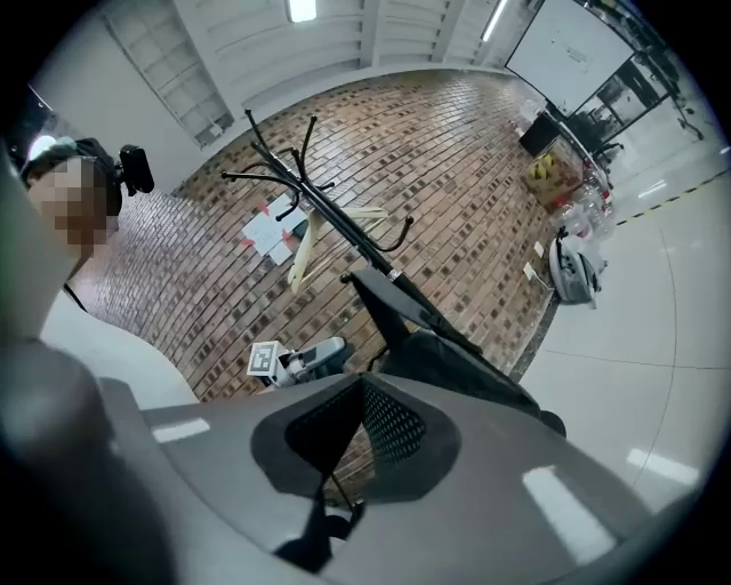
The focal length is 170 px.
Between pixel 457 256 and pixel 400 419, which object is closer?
pixel 400 419

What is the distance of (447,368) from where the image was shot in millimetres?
364

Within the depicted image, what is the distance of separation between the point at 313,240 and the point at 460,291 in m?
0.698

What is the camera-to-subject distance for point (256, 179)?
77.8 cm

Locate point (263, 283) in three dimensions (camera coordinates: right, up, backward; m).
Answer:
(-0.469, 0.030, -0.723)

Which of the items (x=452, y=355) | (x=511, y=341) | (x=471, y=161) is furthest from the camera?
(x=471, y=161)

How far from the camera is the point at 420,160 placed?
0.852m

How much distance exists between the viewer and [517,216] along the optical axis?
2.825 ft

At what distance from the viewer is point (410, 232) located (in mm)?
790

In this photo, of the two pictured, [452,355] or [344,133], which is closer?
[452,355]

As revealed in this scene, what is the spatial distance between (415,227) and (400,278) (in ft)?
1.577

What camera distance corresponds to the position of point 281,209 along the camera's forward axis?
0.766 metres

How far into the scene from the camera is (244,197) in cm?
76.4

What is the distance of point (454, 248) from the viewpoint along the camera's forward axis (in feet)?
2.614

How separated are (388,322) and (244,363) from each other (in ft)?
2.401

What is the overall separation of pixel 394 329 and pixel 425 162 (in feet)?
3.277

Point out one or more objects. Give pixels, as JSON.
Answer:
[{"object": "backpack", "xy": [468, 367]}]

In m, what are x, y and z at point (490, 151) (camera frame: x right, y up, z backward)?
(0.945, 1.054, -0.921)
